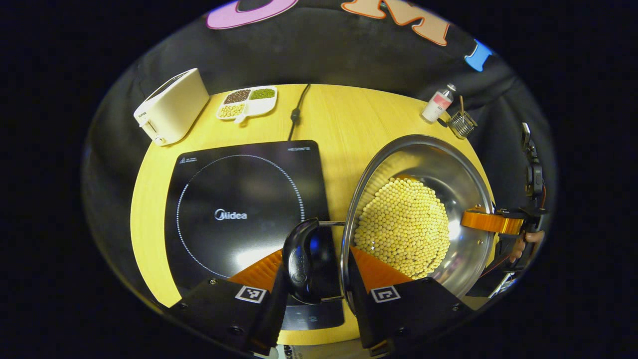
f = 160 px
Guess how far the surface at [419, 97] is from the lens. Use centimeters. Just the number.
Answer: 44.1
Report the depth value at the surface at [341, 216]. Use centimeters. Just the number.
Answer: 24.0
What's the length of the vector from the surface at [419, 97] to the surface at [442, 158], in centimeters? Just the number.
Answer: 48.0
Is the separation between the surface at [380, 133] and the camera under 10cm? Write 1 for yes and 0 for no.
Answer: 0
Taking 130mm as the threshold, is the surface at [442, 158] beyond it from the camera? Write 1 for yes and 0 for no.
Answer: 1
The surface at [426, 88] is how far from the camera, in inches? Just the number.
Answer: 15.1
